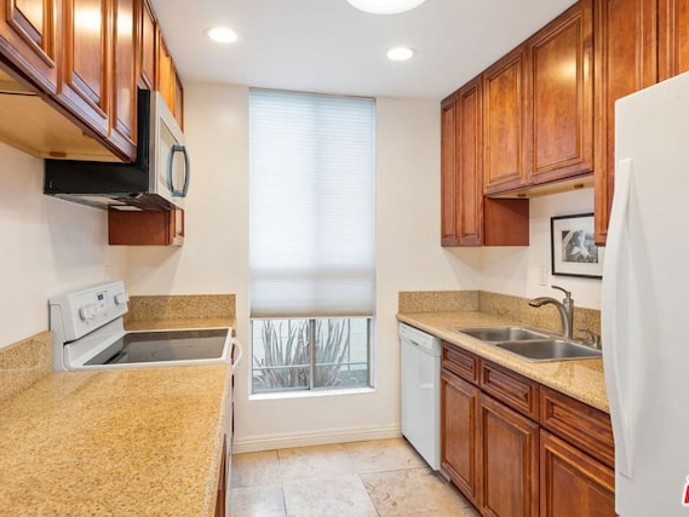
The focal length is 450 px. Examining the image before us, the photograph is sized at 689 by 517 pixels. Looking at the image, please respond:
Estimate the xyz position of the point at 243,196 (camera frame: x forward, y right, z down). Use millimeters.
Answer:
(2981, -662, -408)

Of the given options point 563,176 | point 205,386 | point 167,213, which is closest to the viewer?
point 205,386

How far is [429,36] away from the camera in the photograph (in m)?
2.25

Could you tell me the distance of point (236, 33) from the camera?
2230 millimetres

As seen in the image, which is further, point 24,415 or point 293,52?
point 293,52

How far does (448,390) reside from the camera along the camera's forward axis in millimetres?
2522

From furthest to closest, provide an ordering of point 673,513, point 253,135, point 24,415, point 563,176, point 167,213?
1. point 253,135
2. point 167,213
3. point 563,176
4. point 24,415
5. point 673,513

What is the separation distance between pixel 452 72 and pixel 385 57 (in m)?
0.48

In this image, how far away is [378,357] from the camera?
3.22 metres

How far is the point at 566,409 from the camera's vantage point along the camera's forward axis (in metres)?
1.58

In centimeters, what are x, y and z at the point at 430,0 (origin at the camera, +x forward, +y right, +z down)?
(191, 37, -110)

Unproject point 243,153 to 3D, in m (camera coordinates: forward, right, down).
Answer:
(2.98, -0.66, -0.70)

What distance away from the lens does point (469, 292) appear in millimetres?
3333

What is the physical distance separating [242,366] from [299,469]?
75cm

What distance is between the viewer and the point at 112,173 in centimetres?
167

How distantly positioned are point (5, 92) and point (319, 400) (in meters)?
2.61

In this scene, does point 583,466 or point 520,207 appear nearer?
point 583,466

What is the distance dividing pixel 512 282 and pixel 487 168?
31.2 inches

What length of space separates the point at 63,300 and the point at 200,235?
4.17ft

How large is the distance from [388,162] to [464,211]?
65 centimetres

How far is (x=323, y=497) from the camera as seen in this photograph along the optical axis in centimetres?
245

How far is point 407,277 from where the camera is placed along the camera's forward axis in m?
3.25

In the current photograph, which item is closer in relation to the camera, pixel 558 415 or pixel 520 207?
pixel 558 415
